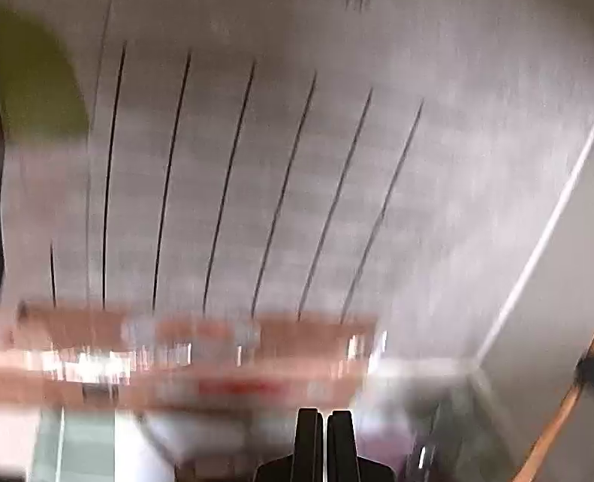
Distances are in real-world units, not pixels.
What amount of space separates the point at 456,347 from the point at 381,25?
33.2cm

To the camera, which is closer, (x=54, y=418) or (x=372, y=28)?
(x=372, y=28)

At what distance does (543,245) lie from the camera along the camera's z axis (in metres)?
0.41

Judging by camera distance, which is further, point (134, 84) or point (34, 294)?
point (34, 294)

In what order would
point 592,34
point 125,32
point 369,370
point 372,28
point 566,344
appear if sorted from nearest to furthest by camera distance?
point 125,32, point 372,28, point 592,34, point 566,344, point 369,370

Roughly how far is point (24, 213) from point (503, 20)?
36.6cm

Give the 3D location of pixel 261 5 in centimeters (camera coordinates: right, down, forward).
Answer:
(-2.3, -14.4, 25.6)

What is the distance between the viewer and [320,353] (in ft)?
1.34

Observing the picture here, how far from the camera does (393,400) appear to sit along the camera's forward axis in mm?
453

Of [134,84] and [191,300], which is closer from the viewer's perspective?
[134,84]

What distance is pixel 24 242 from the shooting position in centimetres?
29.1

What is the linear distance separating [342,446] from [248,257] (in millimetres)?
253

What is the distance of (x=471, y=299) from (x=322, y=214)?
18.9cm

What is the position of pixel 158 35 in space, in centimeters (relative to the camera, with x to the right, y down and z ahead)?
(-8.3, -12.5, 25.1)

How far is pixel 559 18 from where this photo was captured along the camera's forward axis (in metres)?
0.30

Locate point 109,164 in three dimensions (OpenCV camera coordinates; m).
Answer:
(-0.122, -0.053, 0.283)

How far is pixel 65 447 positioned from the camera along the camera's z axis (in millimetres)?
326

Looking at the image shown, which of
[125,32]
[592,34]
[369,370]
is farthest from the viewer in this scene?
[369,370]

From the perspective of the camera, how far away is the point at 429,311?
0.42 meters

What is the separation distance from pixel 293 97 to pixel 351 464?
0.808 feet

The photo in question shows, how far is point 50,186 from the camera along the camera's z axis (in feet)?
0.91

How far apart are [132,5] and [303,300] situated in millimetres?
258

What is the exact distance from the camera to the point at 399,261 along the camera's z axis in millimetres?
381
